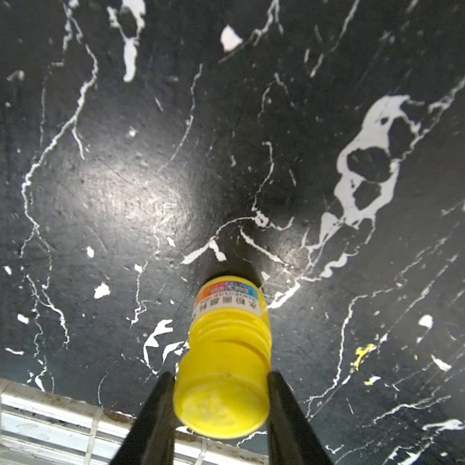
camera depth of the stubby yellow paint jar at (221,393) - 7.7 centimeters
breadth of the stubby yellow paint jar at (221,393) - 2.9 centimeters
